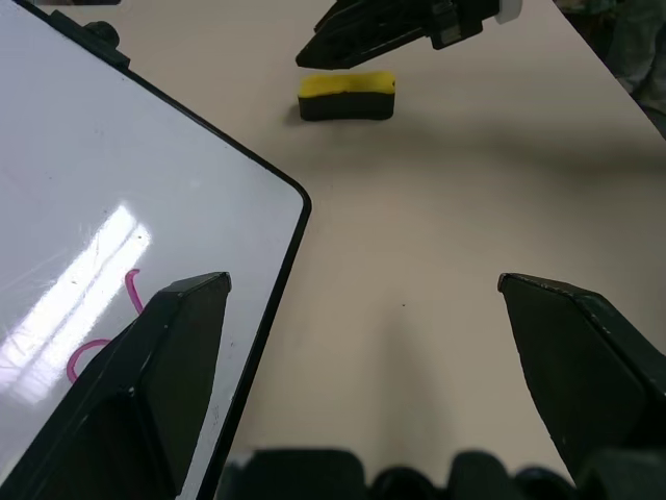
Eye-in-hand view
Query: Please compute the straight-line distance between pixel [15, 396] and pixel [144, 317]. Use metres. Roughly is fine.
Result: ~0.07 m
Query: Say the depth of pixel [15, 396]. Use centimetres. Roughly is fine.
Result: ~11 cm
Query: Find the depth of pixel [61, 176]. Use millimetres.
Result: ~142 mm
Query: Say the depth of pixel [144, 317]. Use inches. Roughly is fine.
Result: ~3 in
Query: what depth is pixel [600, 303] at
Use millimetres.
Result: ~73 mm
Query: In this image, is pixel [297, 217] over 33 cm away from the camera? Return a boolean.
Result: false
